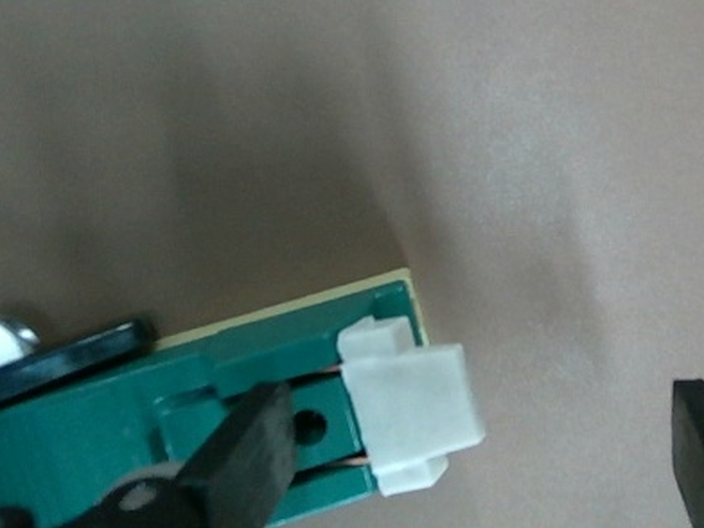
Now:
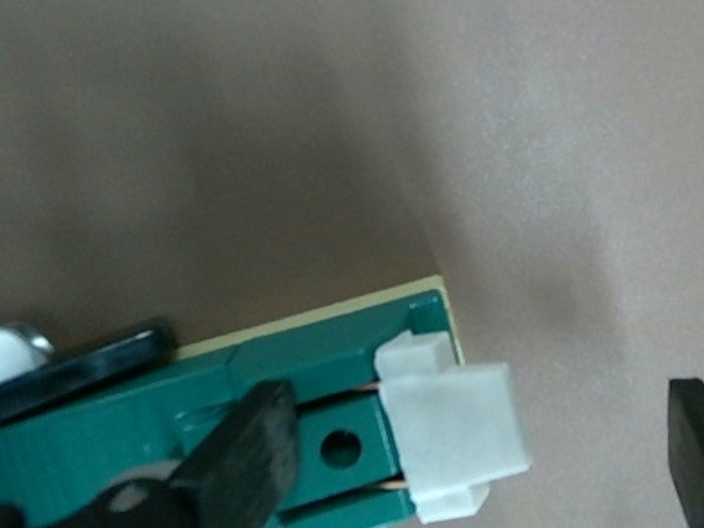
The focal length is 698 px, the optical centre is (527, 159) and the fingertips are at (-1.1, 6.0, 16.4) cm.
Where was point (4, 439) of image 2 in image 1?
out of view
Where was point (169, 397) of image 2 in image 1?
[148, 384]
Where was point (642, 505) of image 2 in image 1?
[607, 487]
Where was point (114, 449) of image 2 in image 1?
[95, 434]
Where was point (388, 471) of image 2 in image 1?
[352, 448]
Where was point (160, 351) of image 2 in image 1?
[141, 341]
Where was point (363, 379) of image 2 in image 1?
[328, 362]
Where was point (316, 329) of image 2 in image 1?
[288, 318]
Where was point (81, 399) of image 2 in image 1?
[64, 386]
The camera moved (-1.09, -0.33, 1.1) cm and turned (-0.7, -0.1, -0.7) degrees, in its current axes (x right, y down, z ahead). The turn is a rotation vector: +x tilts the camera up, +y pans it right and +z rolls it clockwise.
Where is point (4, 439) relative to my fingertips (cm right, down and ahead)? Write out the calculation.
In image 1: out of view, so can't triangulate
Depth by eye ≈ 15.5 cm
Right of the camera ≈ -11.8 cm
Down from the camera ≈ 6.3 cm
Offset = (right, down, depth) - fingertips = (-11.8, 6.3, 15.5) - (-1.1, 6.0, 16.4) = (-10.7, 0.3, -0.9) cm
If I closed now, would that point be between the fingertips? no
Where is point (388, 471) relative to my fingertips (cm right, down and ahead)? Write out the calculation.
In image 1: (352, 448)
Lens distortion: small
With the camera's turn undone = (352, 448) rotated by (0.7, 0.1, 0.7) degrees = (351, 436)
Parallax in x = 351 - 388 = -37 px
Pixels from centre = 351 - 527 = -176 px
Depth = (focal length * move right - pixels from centre * move ahead) / parallax = (698 * (-1.09) - (-176) * 1.1) / (-37) = (-760.82 - (-193.6)) / (-37) = -567.22 / (-37) = 15.3 cm
Right of the camera = (x - centre x) * depth / focal length = (388 - 527) * 15.3 / 698 = -3.0 cm
Down from the camera = (y - centre y) * depth / focal length = (471 - 159) * 15.3 / 698 = 6.8 cm
Offset = (right, down, depth) - fingertips = (-3.0, 6.8, 15.3) - (-1.1, 6.0, 16.4) = (-1.9, 0.8, -1.1) cm
If I closed now, would that point be between the fingertips? maybe
